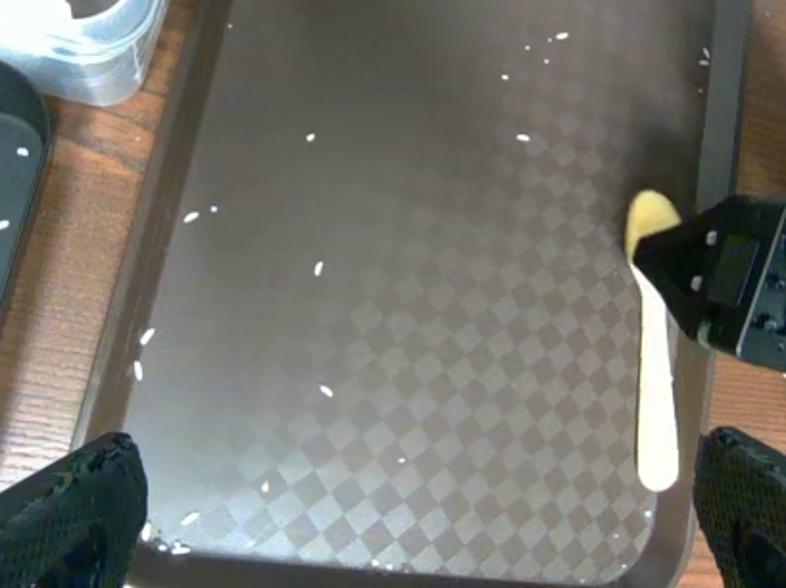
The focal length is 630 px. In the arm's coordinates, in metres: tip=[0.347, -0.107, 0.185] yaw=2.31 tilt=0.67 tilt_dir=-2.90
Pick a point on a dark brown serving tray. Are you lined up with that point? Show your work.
Dark brown serving tray: at (462, 66)
Going straight down, the gripper lands at: (253, 369)
Error right in the picture ≈ 0.098 m
Error up in the picture ≈ 0.153 m
Picture right, in the arm's axes = (cos(yaw), sin(yaw)) = (cos(2.31), sin(2.31)) = (-0.674, 0.739)
Picture up, in the arm's axes = (-sin(yaw), cos(yaw)) = (-0.739, -0.674)
Move = error right × picture right + error up × picture up = 0.098 × (-0.674, 0.739) + 0.153 × (-0.739, -0.674) = (-0.179, -0.031) m
New position = tip + move = (0.347, -0.107) + (-0.179, -0.031) = (0.168, -0.138) m
Length of the move = √((-0.179)² + (-0.031)²) = 0.182 m
Lined up (within 0.02 m)? 0.182 ≥ 0.02, so no
